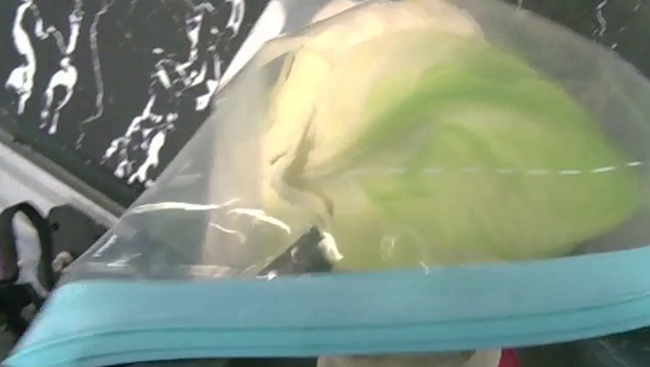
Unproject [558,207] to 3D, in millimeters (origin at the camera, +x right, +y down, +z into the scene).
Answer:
(39, 4, 98)

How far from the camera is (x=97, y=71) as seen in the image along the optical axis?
0.428 m

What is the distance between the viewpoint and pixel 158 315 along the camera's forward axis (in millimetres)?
88

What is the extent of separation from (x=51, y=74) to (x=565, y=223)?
42.7 centimetres

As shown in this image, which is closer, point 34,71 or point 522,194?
point 522,194

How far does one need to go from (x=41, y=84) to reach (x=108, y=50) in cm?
7.0

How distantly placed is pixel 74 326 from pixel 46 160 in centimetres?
41.9

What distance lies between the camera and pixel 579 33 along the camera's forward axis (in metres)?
0.263

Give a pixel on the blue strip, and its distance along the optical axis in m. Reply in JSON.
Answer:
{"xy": [392, 303], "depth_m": 0.086}

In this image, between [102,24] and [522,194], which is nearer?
[522,194]

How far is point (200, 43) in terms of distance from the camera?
379 mm

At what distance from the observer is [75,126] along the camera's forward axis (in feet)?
1.472

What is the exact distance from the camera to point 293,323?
87 mm

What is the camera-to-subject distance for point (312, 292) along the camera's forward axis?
0.089m

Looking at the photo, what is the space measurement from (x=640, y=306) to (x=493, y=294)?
0.021 m

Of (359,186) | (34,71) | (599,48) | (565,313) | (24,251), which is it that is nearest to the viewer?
(565,313)

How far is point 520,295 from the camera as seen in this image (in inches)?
3.33

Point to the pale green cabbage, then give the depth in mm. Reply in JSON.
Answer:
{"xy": [450, 153], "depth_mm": 106}

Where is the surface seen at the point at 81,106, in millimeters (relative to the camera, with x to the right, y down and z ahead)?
(-160, -52, 442)
